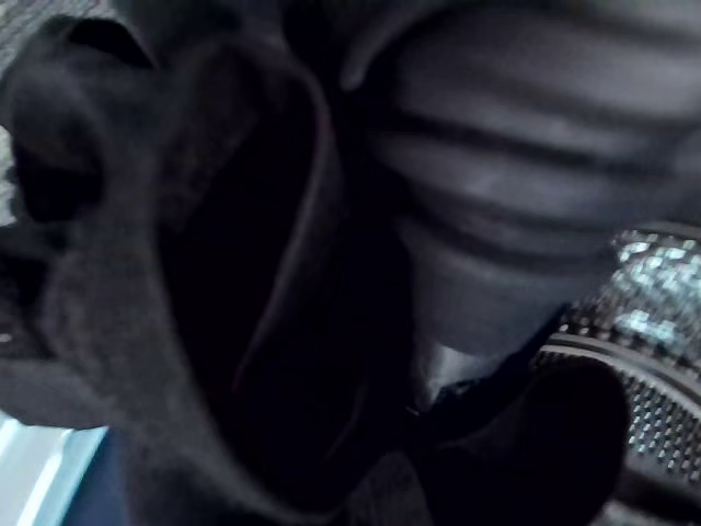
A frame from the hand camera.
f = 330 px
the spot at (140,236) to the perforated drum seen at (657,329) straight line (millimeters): 453
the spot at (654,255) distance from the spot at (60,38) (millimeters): 418
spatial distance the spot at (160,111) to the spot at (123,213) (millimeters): 17
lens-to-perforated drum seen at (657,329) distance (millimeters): 341
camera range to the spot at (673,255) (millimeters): 301
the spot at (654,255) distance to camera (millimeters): 310
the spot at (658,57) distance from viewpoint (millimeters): 53
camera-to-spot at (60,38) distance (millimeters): 67
